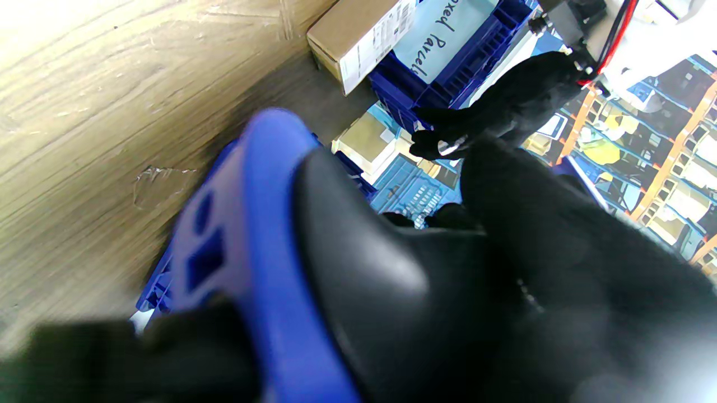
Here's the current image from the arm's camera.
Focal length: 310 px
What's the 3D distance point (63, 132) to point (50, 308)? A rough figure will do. around 9 in
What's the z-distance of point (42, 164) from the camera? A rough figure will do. around 7 in
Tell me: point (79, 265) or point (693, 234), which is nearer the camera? point (79, 265)
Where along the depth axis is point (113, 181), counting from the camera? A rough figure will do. around 9 in
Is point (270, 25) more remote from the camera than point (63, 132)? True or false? true
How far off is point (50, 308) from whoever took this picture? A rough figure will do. around 11 in
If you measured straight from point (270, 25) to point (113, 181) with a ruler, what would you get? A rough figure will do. around 7 in
